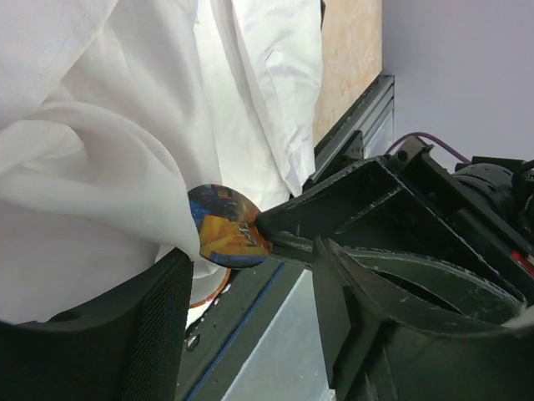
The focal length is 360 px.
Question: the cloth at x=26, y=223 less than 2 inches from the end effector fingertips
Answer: No

